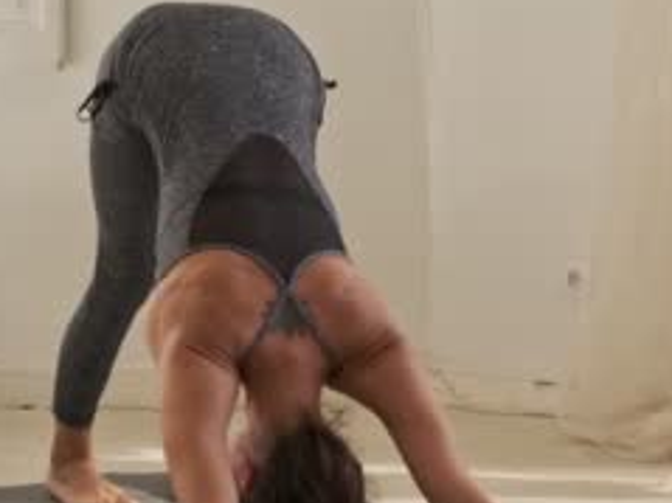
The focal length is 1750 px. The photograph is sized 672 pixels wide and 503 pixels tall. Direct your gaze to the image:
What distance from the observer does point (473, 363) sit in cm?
466

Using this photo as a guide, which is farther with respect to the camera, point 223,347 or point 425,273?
point 425,273

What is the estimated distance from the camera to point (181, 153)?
273 cm

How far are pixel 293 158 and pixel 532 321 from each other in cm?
199

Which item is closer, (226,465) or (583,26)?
(226,465)

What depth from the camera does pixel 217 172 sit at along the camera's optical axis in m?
2.61

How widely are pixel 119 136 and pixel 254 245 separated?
60cm

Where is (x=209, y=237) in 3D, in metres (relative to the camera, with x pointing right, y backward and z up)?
(-0.18, -2.50, 0.02)

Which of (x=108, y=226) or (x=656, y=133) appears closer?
(x=108, y=226)

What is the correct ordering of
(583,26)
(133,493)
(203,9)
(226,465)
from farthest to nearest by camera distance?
(583,26), (133,493), (203,9), (226,465)

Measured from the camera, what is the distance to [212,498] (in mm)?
2215

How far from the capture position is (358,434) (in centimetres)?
433

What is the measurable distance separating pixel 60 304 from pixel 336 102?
92 cm

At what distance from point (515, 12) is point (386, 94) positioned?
1.42 ft

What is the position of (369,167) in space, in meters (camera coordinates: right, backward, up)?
(0.09, -4.74, 0.23)

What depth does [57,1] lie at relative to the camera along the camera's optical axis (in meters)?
4.68

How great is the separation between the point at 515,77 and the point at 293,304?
224cm

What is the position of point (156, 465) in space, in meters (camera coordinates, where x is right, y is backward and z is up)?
(-0.40, -3.93, -0.48)

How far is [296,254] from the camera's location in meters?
2.47

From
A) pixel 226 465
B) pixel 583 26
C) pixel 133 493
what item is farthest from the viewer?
pixel 583 26

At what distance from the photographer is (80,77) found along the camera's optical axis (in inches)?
186

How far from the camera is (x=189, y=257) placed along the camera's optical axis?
2.50 meters

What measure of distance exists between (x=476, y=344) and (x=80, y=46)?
1.32m
